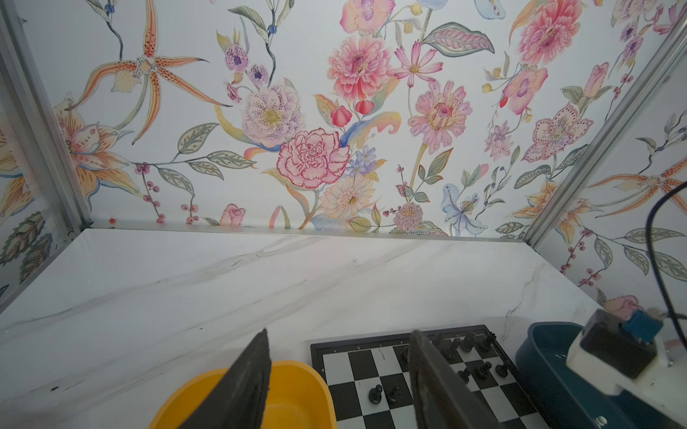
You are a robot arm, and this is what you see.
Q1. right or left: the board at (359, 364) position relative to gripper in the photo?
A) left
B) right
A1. B) right

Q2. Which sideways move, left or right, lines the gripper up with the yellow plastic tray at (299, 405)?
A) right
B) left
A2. B) left

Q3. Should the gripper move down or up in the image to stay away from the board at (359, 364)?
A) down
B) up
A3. B) up

